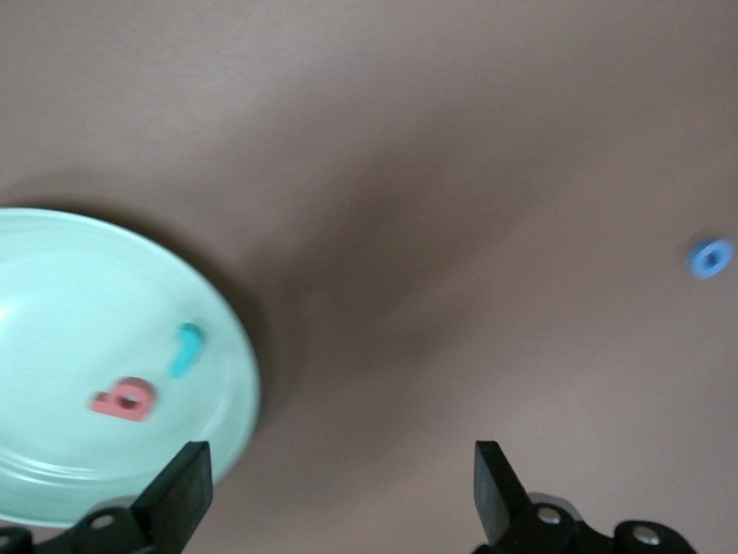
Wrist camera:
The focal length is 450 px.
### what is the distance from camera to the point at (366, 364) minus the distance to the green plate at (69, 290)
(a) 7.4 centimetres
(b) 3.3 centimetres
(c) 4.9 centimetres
c

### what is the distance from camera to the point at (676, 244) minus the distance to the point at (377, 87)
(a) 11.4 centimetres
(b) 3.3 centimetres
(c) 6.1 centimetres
c

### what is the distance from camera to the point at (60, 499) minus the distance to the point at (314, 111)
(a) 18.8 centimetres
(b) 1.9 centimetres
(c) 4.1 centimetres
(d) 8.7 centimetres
c

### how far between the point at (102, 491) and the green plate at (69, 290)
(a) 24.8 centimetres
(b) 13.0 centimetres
b

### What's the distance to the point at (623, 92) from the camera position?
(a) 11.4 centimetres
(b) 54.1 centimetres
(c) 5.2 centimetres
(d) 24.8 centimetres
d

